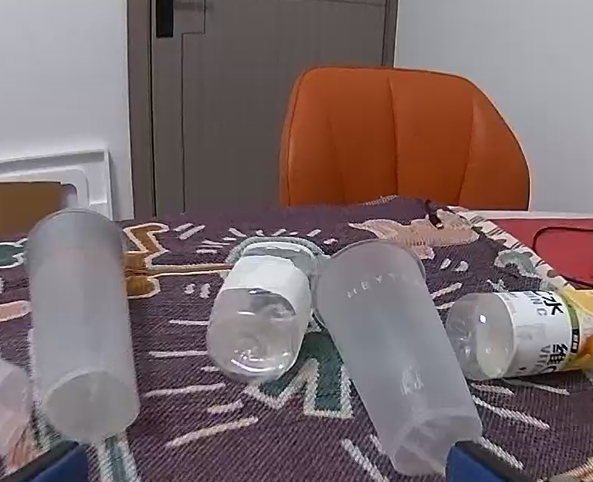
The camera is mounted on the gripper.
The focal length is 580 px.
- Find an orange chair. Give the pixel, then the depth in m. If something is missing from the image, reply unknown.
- <404, 139>, 0.998 metres
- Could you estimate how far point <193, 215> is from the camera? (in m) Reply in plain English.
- Maybe 0.660 metres.
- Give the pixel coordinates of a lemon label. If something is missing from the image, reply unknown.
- <539, 332>
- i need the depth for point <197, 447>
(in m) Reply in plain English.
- Somewhere near 0.319 metres.
